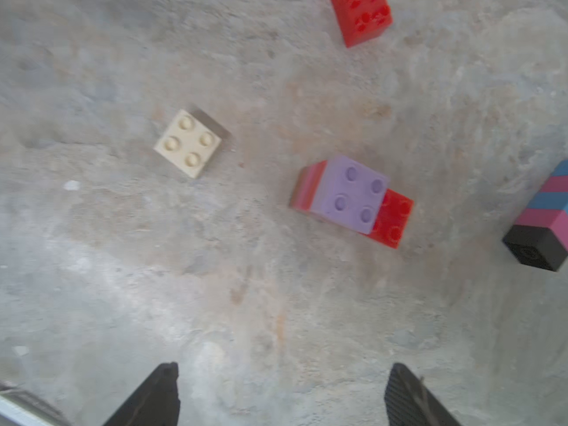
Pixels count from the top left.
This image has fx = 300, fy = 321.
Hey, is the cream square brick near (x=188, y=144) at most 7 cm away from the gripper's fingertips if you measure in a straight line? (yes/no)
no

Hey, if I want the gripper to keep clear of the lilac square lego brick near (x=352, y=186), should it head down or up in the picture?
down

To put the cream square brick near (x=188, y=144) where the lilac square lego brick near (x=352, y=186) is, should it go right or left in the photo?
right

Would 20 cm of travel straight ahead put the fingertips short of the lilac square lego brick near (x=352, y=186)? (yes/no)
no

